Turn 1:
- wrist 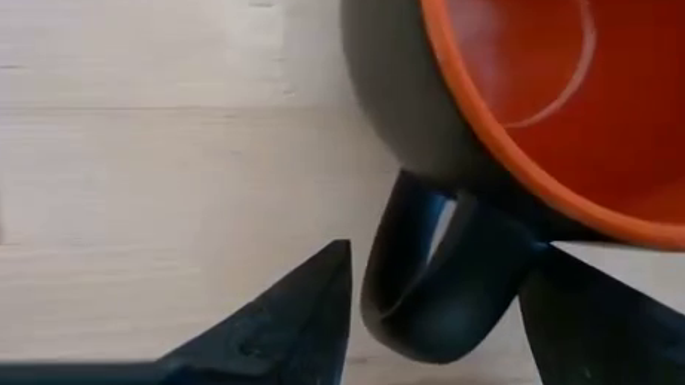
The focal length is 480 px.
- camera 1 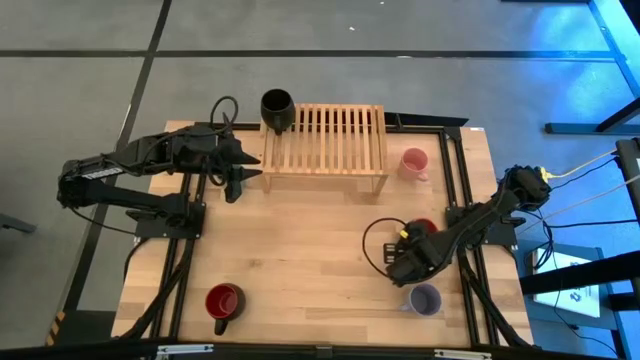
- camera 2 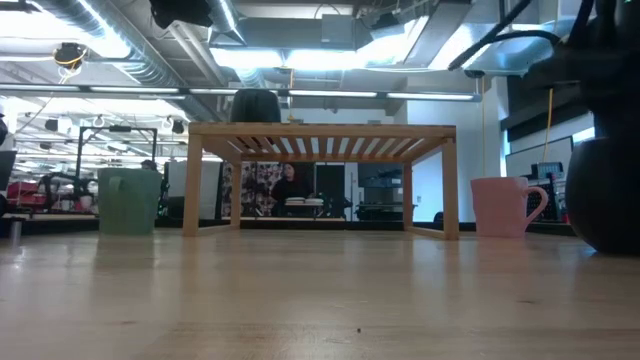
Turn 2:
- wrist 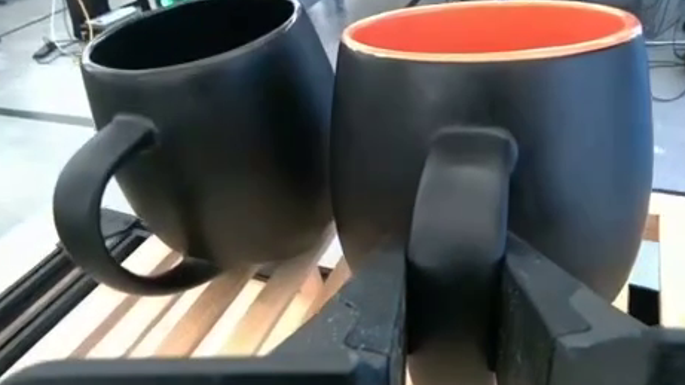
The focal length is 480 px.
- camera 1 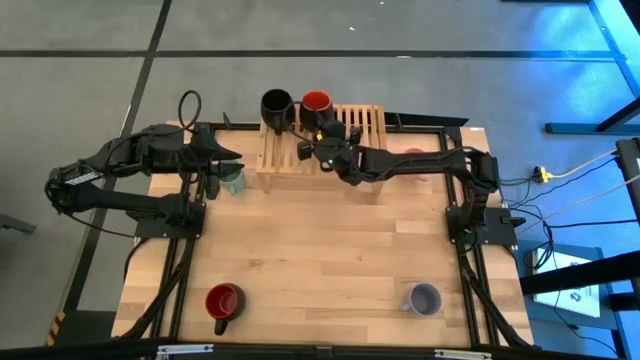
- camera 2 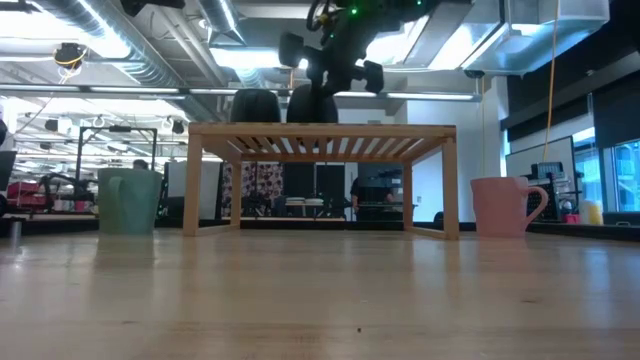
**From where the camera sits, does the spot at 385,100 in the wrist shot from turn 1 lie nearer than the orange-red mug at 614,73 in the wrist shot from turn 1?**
yes

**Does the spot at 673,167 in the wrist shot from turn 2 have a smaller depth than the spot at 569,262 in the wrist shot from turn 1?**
no

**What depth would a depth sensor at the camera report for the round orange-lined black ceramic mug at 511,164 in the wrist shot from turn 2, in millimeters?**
101 millimeters

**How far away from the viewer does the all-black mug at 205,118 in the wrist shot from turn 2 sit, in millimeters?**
172 millimeters

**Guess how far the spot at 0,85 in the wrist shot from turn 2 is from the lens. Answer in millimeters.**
3616 millimeters

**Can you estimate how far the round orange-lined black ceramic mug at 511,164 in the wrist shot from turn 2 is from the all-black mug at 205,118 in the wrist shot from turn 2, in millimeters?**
111 millimeters

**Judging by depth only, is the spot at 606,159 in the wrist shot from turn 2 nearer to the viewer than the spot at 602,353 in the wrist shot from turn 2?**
no

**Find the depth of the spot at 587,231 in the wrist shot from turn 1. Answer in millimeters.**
63 millimeters

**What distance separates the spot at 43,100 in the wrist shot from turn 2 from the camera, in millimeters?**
3238 millimeters

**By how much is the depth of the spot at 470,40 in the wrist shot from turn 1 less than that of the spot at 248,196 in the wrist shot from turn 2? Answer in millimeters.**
69 millimeters

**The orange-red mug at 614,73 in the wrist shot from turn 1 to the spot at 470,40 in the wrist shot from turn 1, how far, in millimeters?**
38 millimeters

